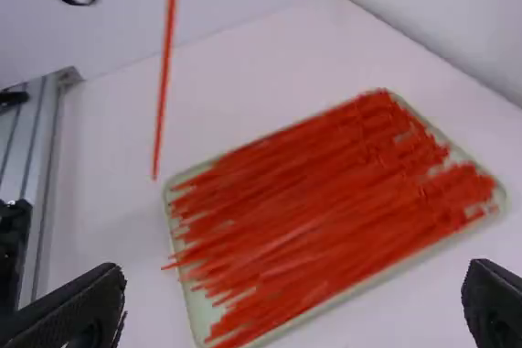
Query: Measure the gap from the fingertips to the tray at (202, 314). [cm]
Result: 32.3 centimetres
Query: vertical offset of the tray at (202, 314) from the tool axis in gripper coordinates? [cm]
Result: 24.4 centimetres down
